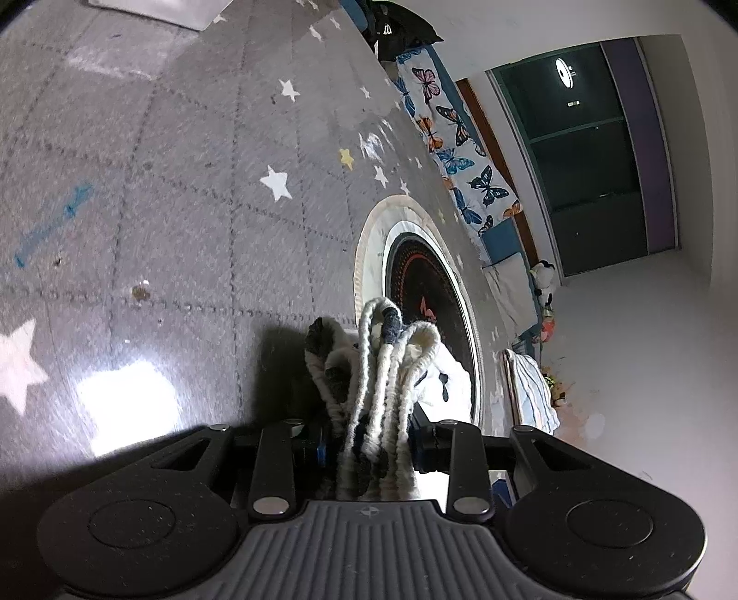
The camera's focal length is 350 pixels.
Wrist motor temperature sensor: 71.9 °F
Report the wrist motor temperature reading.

71.9 °F

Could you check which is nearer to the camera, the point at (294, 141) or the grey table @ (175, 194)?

grey table @ (175, 194)

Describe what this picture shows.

A black gripper holds a folded white and black cloth over a grey surface patterned with stars, with butterfly-print fabric and a dark window in the background.

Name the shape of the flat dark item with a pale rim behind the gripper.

It is round.

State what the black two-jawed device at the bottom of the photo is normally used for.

It is used for gripping and holding objects.

